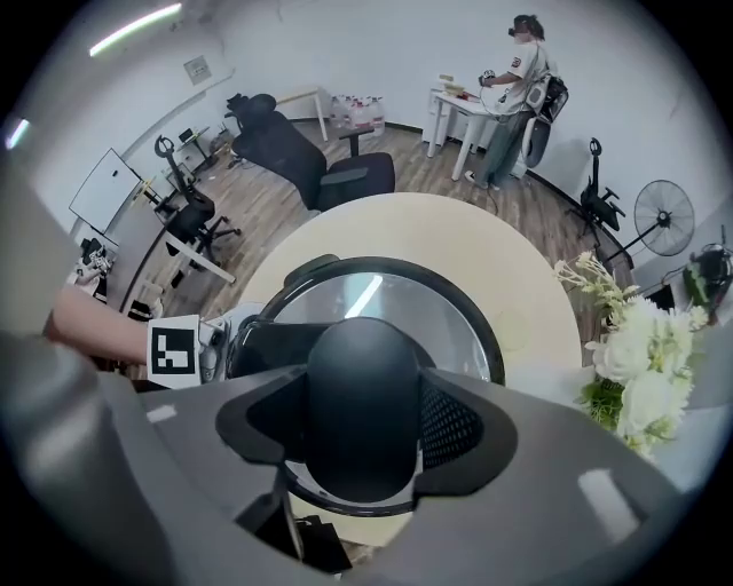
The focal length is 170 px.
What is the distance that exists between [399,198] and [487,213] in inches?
12.02

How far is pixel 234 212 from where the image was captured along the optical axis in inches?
66.84

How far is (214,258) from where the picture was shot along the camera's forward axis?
1429mm

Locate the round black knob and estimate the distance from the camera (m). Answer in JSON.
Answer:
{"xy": [360, 378], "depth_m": 0.094}

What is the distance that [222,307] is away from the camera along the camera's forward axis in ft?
4.166

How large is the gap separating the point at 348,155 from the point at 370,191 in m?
1.509

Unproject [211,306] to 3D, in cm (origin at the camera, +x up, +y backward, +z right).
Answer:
(-18.9, -128.4, -142.1)

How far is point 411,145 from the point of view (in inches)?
74.53

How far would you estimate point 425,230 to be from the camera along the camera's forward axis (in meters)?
0.469

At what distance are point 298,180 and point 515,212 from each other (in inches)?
81.39

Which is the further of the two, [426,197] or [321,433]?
[426,197]

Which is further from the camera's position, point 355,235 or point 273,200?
point 273,200

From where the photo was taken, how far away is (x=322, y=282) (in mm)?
195

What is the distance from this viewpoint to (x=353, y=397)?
0.306ft

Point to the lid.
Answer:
(428,316)

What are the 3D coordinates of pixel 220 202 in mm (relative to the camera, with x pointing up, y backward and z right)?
(1160, -1830, -1991)

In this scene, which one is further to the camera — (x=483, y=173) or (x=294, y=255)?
(x=483, y=173)

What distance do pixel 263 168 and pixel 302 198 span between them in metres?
1.815

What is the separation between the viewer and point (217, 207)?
5.880ft
